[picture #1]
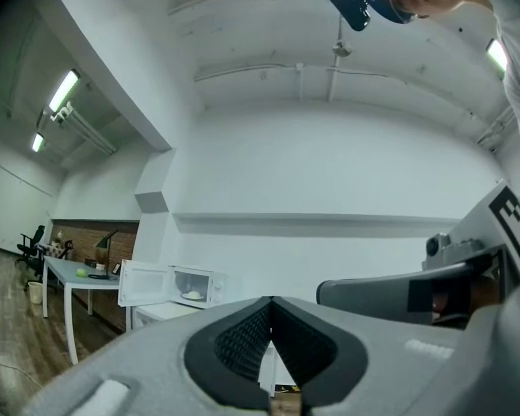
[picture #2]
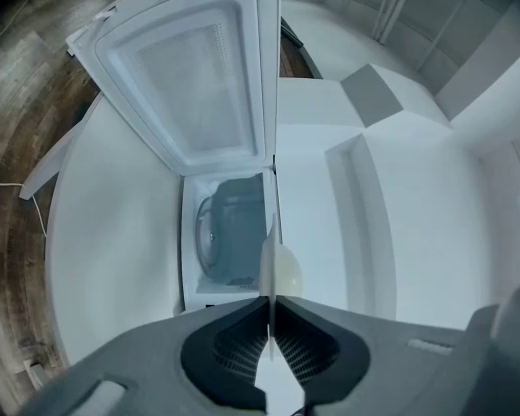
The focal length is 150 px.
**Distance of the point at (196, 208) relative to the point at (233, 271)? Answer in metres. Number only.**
0.30

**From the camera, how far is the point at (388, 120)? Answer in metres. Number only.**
0.53

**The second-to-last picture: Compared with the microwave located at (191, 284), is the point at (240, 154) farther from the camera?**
yes

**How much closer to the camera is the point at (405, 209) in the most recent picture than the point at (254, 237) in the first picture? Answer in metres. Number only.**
0.78

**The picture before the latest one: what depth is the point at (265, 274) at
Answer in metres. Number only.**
1.14

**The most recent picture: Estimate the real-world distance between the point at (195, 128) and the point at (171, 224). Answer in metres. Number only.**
0.22

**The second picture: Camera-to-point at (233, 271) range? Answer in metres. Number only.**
0.55

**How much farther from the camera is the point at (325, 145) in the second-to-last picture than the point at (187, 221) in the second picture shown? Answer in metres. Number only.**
1.02

